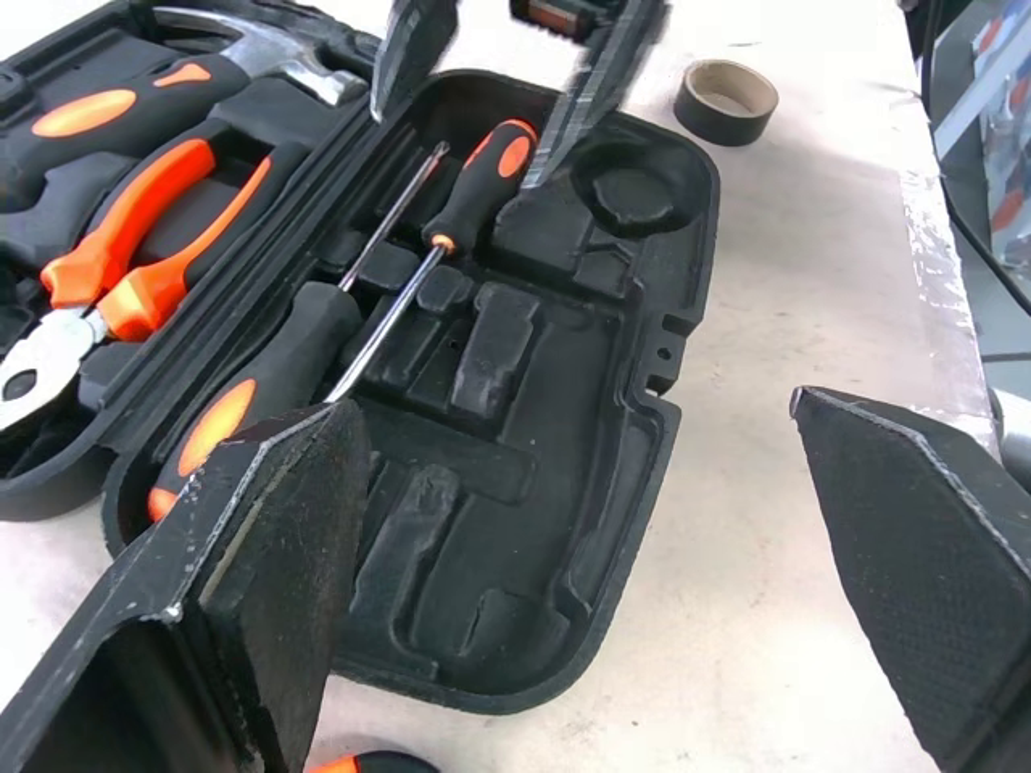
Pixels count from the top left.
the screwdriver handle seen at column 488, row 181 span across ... 2.0 centimetres
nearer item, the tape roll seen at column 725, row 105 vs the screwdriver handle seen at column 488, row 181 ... The screwdriver handle
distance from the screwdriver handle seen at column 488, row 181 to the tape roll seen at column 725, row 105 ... 16.2 centimetres
